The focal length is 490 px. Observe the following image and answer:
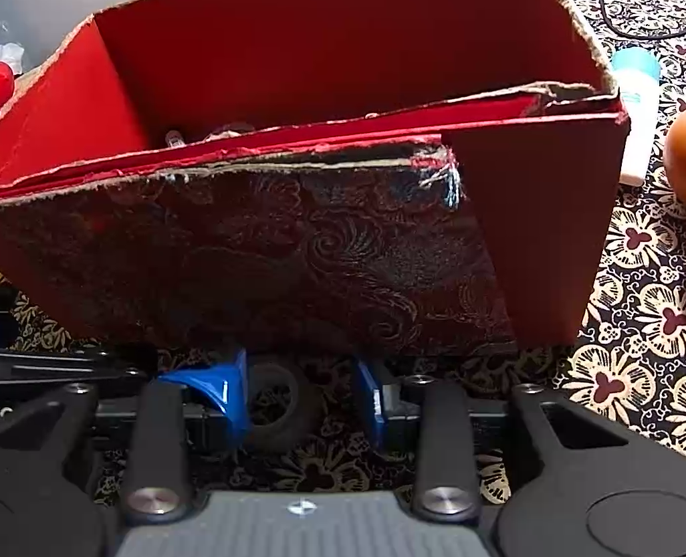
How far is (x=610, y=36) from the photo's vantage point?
33.0 centimetres

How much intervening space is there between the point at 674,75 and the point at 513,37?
0.14 meters

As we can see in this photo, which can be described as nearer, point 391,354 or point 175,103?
point 391,354

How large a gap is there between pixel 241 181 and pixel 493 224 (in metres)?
0.08

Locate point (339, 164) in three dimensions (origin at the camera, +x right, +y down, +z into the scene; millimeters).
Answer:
(-1, -30, 130)

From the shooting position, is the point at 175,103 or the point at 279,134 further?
the point at 175,103

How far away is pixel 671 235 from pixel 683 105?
0.12 metres

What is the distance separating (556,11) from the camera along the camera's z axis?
161mm

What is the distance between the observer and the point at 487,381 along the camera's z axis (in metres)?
0.21

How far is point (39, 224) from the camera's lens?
17.8cm

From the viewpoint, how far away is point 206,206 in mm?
156

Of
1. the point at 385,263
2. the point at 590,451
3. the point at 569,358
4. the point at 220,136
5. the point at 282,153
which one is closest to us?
the point at 590,451

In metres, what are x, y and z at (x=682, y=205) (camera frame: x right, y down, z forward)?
(0.192, -0.036, 0.232)

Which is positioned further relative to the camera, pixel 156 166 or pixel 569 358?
pixel 569 358

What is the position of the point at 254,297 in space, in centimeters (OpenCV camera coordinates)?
(-3.6, 0.8, 20.3)

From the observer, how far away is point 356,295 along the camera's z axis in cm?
19.1

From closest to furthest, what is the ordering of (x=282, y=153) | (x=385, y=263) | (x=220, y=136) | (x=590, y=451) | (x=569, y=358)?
(x=590, y=451) → (x=282, y=153) → (x=385, y=263) → (x=569, y=358) → (x=220, y=136)

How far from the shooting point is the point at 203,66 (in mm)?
322

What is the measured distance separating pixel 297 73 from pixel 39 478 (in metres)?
0.31

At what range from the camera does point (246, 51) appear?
1.016ft

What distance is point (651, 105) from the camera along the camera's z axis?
0.25 meters

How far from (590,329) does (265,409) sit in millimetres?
158

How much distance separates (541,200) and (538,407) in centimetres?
7.4
